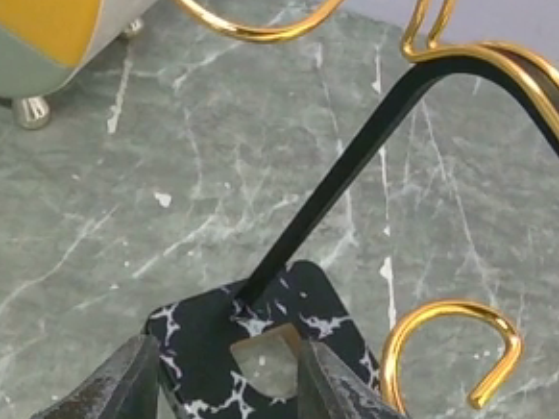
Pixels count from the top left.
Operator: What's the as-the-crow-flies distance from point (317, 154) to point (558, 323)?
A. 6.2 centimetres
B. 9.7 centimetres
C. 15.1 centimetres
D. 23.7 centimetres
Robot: D
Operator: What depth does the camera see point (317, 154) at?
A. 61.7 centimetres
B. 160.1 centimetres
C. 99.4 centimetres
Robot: A
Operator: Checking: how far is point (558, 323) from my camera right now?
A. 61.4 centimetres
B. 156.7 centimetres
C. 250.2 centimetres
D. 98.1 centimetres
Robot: A
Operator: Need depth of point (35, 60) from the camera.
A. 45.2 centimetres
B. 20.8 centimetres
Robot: A
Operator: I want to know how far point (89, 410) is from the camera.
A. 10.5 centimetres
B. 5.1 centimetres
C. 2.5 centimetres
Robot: A
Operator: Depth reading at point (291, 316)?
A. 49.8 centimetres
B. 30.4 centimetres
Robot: A
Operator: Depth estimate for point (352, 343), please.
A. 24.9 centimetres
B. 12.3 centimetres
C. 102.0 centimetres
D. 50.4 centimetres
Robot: D
